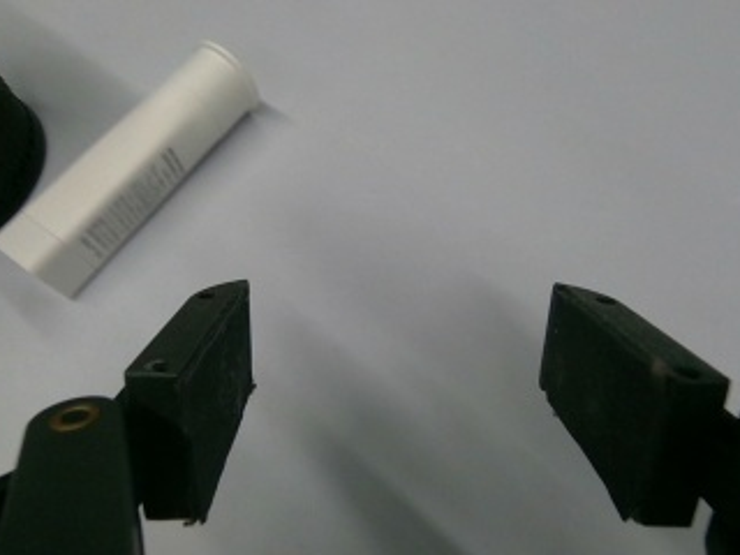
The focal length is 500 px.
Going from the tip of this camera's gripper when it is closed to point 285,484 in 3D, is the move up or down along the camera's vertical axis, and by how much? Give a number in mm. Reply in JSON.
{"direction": "down", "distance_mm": 44}

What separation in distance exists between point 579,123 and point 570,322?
4.16 inches

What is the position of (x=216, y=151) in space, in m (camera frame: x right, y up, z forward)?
(-0.053, 0.043, 0.170)

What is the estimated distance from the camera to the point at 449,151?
167 mm

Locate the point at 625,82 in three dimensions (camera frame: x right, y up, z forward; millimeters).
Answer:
(90, 69, 179)

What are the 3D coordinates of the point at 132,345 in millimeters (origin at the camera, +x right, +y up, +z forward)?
(-67, -19, 138)

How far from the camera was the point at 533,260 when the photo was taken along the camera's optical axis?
14.8 centimetres

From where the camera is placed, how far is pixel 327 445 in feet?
0.411

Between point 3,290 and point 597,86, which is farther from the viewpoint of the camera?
point 597,86

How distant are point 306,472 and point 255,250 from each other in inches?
2.60

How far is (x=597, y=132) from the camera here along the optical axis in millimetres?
169

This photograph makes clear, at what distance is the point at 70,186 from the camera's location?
0.138m

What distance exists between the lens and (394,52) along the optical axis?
190 millimetres

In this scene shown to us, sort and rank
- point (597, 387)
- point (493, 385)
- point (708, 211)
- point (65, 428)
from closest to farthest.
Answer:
point (65, 428)
point (597, 387)
point (493, 385)
point (708, 211)

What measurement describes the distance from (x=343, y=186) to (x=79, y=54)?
5.07 inches

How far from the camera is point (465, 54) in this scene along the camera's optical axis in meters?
0.189

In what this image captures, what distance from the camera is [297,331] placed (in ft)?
0.457

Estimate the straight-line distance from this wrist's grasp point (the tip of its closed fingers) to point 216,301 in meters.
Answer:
0.040

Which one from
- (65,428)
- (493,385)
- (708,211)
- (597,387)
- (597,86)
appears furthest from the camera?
(597,86)

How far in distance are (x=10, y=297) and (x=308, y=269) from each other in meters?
0.090

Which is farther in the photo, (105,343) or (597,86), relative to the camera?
(597,86)

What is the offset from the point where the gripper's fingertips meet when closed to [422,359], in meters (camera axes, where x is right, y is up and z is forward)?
(0.010, -0.016, 0.023)

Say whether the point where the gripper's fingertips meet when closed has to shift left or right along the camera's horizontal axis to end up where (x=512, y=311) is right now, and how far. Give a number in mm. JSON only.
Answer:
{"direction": "right", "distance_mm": 35}

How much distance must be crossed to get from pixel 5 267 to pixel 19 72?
93 millimetres

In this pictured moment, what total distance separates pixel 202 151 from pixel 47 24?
0.117 metres

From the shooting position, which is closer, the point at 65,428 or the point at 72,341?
the point at 65,428

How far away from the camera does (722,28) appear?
0.191m
